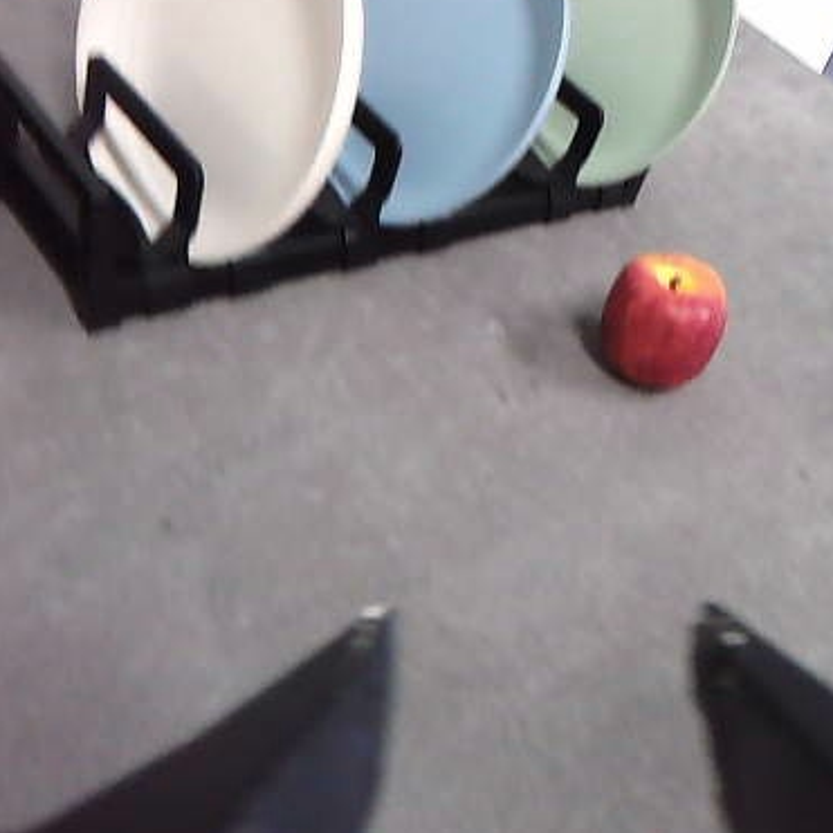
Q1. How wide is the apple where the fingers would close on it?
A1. roughly 7.0 cm

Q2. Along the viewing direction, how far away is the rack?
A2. roughly 49.2 cm

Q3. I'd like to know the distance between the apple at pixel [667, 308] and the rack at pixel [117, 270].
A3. roughly 28.3 cm

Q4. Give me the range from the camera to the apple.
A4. roughly 56.6 cm

